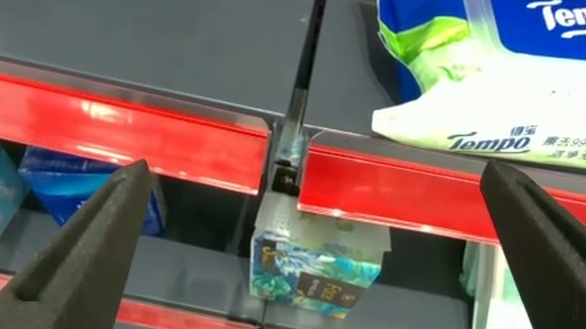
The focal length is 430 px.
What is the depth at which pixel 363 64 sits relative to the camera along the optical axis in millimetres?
278

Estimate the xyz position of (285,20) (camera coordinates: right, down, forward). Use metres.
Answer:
(-0.006, -0.094, 0.289)

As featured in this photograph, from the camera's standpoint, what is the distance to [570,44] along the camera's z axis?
0.214m

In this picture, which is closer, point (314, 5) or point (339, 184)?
point (339, 184)

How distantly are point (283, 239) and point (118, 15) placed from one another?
0.830 ft

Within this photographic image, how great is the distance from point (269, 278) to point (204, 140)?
30.9 cm

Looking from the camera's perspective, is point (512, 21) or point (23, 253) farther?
point (23, 253)

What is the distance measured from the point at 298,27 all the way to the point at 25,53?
0.164m

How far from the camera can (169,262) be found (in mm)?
610

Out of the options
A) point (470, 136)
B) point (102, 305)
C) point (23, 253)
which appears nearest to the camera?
point (102, 305)

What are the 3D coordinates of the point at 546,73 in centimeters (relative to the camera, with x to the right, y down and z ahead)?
(11.8, -4.2, 20.6)

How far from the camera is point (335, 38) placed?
0.288 m

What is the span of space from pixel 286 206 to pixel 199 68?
0.220 m

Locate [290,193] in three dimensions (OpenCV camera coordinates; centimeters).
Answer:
(-0.3, 3.2, 46.3)

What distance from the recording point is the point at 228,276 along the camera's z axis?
60.8 cm

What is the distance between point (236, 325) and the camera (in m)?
0.578

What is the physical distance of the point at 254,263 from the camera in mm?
488

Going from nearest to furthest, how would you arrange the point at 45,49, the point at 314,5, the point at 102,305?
the point at 102,305, the point at 45,49, the point at 314,5

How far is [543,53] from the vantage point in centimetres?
21.0

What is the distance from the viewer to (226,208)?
0.660m

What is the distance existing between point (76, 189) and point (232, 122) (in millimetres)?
379

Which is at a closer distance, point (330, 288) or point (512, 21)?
point (512, 21)

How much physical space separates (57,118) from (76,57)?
0.038 meters
